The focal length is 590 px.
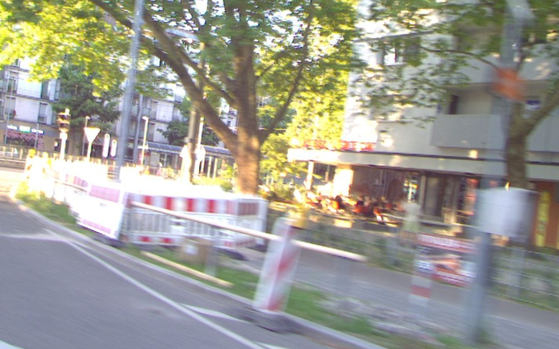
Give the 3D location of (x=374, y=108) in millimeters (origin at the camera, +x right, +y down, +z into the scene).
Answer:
(4739, -3299, 31679)

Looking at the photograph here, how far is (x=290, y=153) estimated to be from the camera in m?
32.4

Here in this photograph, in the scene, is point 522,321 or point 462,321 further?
point 522,321

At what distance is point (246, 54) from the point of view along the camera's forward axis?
71.7 ft

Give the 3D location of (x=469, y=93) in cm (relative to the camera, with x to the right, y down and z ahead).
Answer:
(856, -364, 2909)

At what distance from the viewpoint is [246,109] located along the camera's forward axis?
20.3 m

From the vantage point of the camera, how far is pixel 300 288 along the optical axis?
29.1 ft

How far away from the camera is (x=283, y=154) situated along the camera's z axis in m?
35.8

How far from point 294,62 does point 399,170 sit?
821 centimetres

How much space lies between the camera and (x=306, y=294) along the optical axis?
8.48m

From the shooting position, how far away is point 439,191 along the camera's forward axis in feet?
93.8

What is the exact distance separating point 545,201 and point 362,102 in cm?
796

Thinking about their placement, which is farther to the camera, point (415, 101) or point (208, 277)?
point (415, 101)

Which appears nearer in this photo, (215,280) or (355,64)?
(215,280)

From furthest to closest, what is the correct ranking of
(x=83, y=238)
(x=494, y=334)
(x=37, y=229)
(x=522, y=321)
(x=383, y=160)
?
(x=383, y=160) > (x=37, y=229) > (x=83, y=238) > (x=522, y=321) > (x=494, y=334)

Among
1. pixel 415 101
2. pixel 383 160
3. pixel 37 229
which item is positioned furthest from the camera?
pixel 383 160

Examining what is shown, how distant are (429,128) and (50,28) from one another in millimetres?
17705

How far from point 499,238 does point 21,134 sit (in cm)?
6322

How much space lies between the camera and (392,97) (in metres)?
31.0

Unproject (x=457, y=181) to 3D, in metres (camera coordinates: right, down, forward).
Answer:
(7.74, 0.27, 27.96)

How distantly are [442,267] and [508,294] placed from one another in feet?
4.06

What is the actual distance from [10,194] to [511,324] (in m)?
15.7

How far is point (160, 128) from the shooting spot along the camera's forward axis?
75233 millimetres
